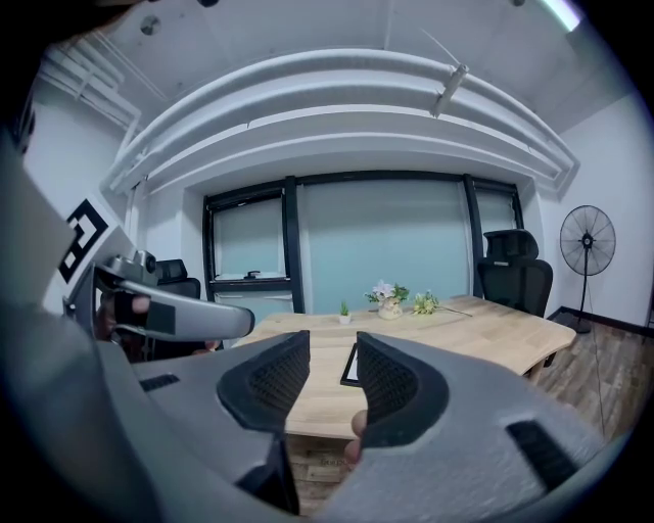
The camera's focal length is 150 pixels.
Q1. So is pixel [220, 251] further from the camera than 7 feet, would you say? (yes/no)
A1. No.

Q2. So is pixel [263, 317] further from the camera than 3 feet, would you say? (yes/no)
A2. Yes.

Q3. So is pixel [432, 336] further from the camera than 0.69 feet, would you say? (yes/no)
A3. Yes.

Q4. So is pixel [392, 380] further from the camera than 0.1 feet, would you say? (yes/no)
A4. Yes.

